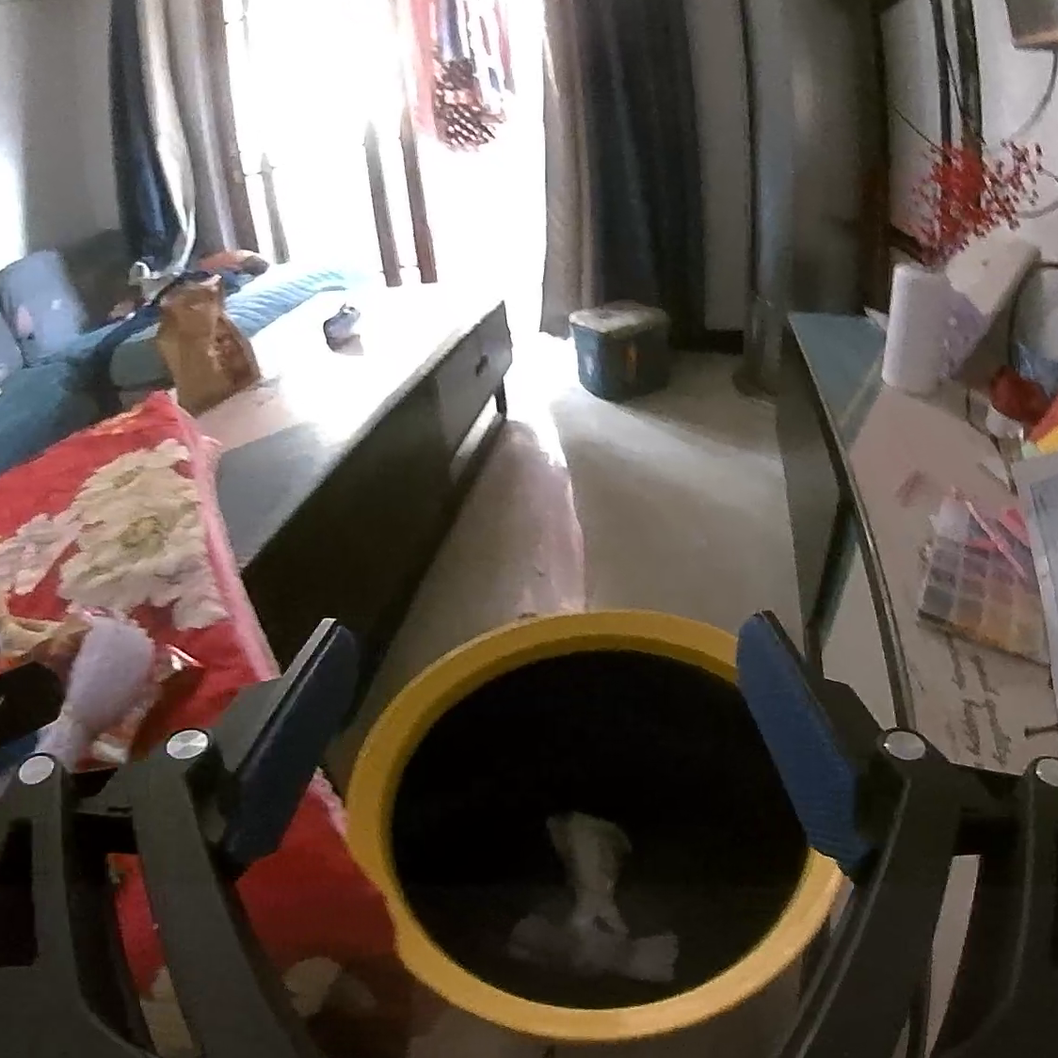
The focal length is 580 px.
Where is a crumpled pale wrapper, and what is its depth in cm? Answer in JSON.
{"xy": [587, 910], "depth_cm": 36.5}
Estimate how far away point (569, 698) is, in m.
0.386
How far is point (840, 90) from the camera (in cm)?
119.9
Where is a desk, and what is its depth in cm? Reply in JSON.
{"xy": [892, 472], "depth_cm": 61.2}
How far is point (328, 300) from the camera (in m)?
1.688
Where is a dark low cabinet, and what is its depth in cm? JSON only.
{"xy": [390, 458], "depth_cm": 98.1}
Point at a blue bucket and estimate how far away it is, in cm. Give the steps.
Location: (620, 350)
Opposite edges: (576, 360), (670, 341)
Span in the image = sqrt((670 - 576)^2 + (360 - 341)^2) = 96 px
Actual span: about 30.7 cm
Distance from the camera = focal length * actual span / span in the image = 580 * 30.7 / 96 = 185.5 cm
